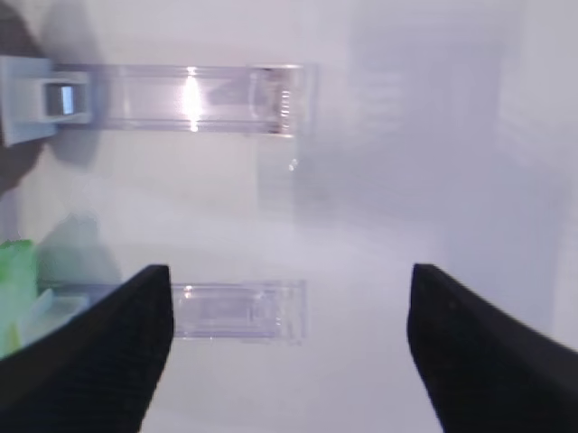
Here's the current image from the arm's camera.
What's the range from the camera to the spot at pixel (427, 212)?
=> approx. 24.7 centimetres
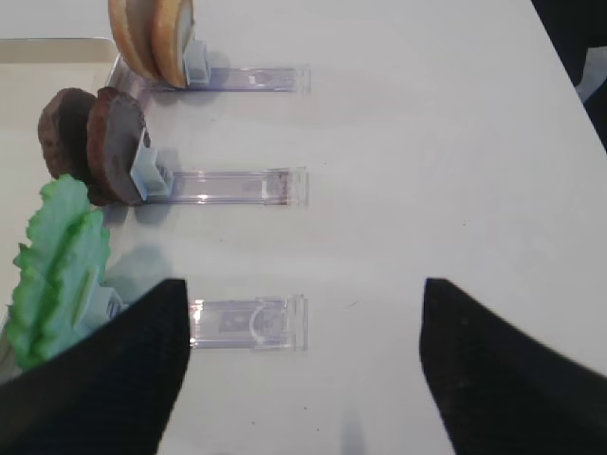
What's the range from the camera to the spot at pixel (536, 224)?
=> approx. 38.2 centimetres
